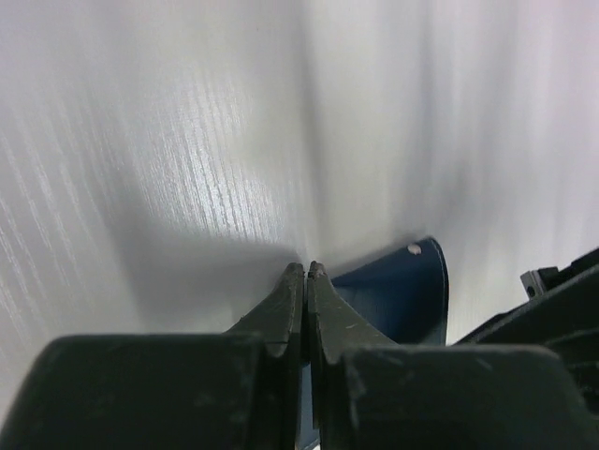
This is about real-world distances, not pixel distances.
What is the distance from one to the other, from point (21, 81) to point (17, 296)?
0.180 feet

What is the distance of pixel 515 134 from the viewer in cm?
23.6

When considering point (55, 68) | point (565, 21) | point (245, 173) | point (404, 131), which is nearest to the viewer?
point (55, 68)

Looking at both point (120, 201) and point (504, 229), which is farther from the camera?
point (504, 229)

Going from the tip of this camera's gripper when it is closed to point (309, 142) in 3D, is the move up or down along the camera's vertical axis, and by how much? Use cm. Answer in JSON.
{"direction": "up", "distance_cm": 5.1}

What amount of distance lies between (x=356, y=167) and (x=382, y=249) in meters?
0.046

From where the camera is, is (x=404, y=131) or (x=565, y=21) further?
(x=565, y=21)

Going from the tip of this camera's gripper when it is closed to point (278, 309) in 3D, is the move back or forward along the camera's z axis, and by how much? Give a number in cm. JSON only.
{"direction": "back", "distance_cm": 5.5}

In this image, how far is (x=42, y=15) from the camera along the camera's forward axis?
0.087 metres

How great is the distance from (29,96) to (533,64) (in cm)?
26.7

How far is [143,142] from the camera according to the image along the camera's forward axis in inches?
4.18

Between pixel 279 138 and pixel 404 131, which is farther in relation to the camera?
pixel 404 131

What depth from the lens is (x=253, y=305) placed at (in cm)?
14.2

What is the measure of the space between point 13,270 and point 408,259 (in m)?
0.156

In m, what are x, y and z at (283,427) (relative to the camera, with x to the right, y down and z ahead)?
(-0.004, 0.036, 0.065)

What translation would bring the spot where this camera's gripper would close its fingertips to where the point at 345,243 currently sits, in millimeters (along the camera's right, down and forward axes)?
(18, -11, 16)

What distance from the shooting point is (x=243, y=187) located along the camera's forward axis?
0.129m

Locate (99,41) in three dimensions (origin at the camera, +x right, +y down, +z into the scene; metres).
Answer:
(-0.054, -0.048, 0.095)

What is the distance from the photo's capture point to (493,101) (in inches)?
8.38

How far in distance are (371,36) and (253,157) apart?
7.2cm

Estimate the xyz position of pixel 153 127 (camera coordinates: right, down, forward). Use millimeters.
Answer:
(-44, -29, 107)

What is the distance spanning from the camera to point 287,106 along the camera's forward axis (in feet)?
0.434

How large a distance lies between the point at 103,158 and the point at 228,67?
0.048m

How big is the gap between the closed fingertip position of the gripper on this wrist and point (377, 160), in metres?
0.061

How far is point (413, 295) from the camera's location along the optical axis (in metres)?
0.185

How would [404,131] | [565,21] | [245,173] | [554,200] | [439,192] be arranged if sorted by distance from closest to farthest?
[245,173]
[404,131]
[439,192]
[565,21]
[554,200]

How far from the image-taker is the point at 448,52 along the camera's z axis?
179 mm
